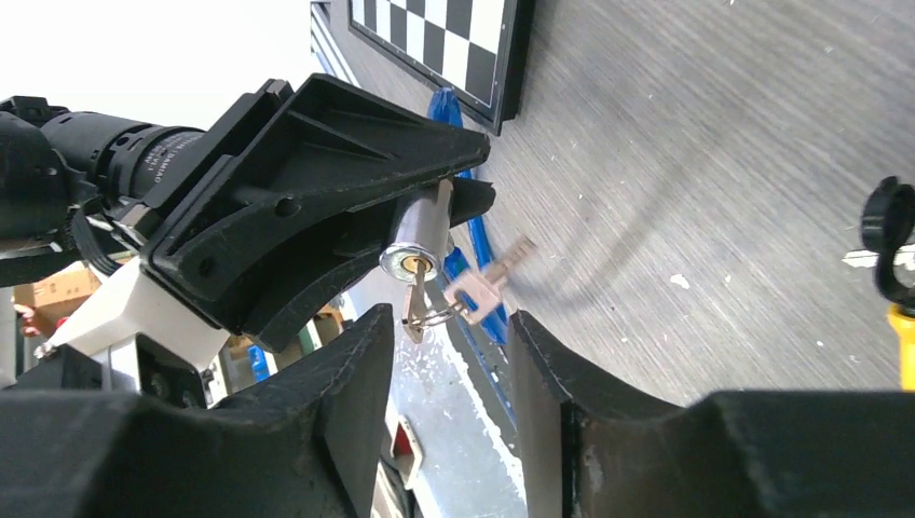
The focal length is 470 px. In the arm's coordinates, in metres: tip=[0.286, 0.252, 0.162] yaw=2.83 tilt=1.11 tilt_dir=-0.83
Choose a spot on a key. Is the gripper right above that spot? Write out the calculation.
Key: at (475, 285)
Spot straight below the gripper: (730, 233)
Offset right in the picture ≈ -0.062 m
Offset up in the picture ≈ -0.030 m
Picture right, in the arm's axes = (cos(yaw), sin(yaw)) = (cos(2.83), sin(2.83)) = (-0.952, 0.307)
Picture up, in the arm's axes = (-sin(yaw), cos(yaw)) = (-0.307, -0.952)
Move = offset right * picture right + offset up * picture up = -0.062 * (-0.952, 0.307) + (-0.030) * (-0.307, -0.952) = (0.068, 0.010) m
Target = tip + move = (0.286, 0.252) + (0.068, 0.010) = (0.354, 0.262) m
Distance to move = sqrt(0.068^2 + 0.010^2) = 0.069 m
Lined up (within 0.02 m)? 0.069 >= 0.02, so no
